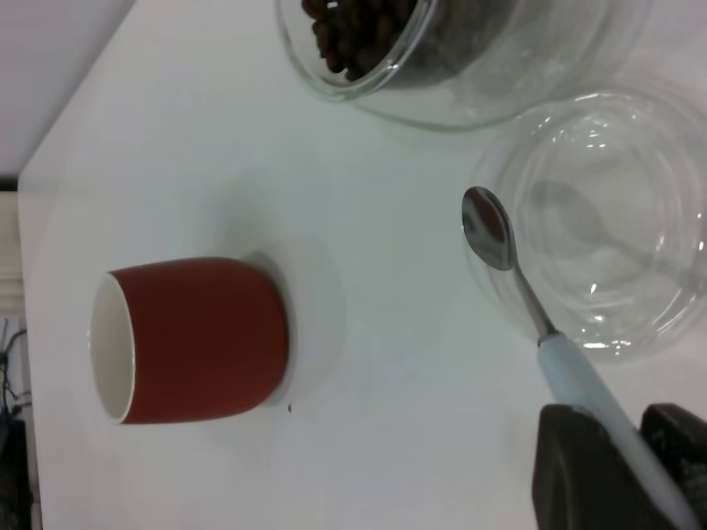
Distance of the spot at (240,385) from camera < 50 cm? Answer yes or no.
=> Yes.
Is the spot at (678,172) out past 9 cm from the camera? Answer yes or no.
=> Yes.
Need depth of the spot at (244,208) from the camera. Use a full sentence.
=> The distance between the lens and the spot at (244,208) is 41.7 cm.
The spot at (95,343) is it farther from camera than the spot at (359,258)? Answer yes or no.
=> Yes.
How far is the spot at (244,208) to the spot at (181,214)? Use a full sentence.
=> The straight-line distance between the spot at (244,208) and the spot at (181,214) is 9.5 cm.
